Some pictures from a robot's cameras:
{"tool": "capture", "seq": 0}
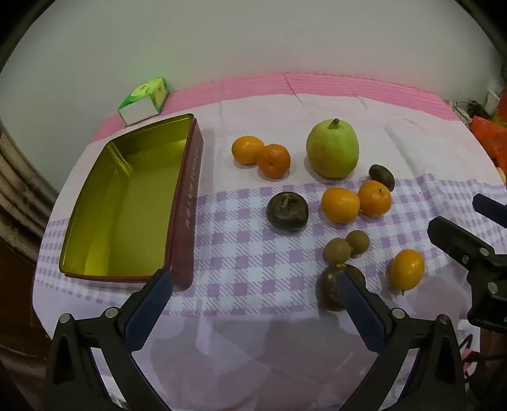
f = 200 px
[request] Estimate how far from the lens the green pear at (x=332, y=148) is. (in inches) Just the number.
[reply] 7.0
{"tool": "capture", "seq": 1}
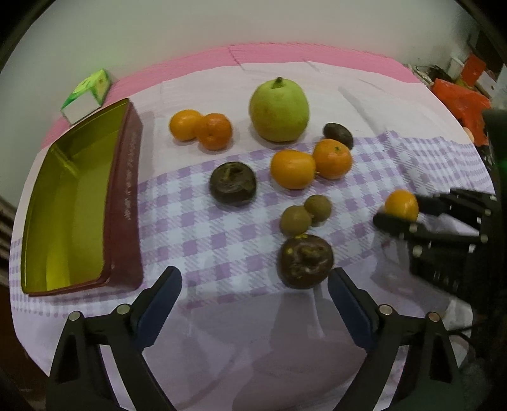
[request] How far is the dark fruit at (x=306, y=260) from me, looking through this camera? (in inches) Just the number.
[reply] 5.1
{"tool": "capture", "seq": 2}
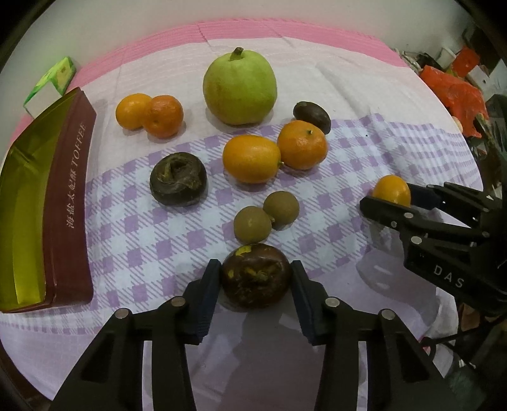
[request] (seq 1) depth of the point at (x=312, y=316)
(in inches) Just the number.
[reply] 5.1
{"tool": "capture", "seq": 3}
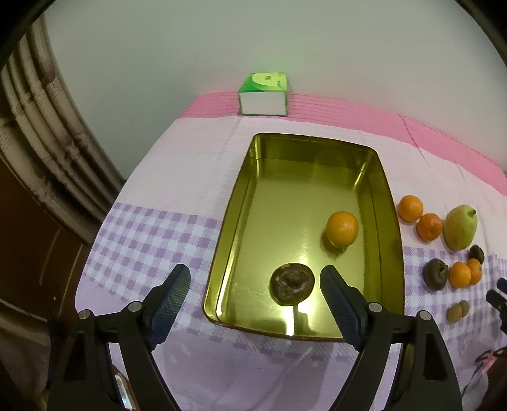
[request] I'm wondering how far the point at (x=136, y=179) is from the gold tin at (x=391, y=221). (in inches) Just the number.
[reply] 14.9
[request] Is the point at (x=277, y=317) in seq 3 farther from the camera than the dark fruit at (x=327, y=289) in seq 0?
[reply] Yes
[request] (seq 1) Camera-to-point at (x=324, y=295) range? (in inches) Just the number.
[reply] 5.4
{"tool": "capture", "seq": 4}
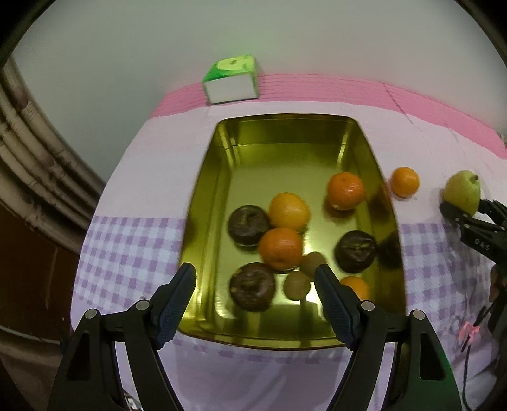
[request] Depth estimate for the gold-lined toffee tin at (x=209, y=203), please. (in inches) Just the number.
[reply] 7.9
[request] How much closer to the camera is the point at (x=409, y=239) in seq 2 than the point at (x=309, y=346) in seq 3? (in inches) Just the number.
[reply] 2.7
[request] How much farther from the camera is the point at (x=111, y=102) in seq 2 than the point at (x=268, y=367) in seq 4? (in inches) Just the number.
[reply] 1.5
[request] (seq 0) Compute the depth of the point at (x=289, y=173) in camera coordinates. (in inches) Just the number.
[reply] 8.9
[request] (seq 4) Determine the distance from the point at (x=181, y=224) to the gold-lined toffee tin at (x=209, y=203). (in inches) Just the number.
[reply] 1.6
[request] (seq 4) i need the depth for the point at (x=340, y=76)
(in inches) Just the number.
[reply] 13.4
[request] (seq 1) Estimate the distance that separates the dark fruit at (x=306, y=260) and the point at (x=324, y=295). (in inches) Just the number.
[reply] 1.6
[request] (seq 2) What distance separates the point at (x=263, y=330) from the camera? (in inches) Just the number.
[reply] 4.4
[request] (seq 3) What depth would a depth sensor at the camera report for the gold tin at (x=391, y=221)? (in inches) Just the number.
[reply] 6.6
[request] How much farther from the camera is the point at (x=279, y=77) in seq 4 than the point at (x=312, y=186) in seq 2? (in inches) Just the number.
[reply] 8.3
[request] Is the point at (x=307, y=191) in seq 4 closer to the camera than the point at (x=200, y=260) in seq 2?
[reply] No
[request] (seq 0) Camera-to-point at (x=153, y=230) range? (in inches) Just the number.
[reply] 8.1
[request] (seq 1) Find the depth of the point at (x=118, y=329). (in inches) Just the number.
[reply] 2.0
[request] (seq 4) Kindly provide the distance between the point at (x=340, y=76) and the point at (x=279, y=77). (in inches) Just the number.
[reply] 5.8
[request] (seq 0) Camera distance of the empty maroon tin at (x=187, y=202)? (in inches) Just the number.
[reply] 7.3
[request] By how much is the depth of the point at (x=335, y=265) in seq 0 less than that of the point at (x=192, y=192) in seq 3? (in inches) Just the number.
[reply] 4.3
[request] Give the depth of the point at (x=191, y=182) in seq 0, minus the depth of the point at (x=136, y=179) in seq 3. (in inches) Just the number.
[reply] -3.4
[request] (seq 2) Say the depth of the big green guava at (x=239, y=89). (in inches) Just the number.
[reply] 4.7
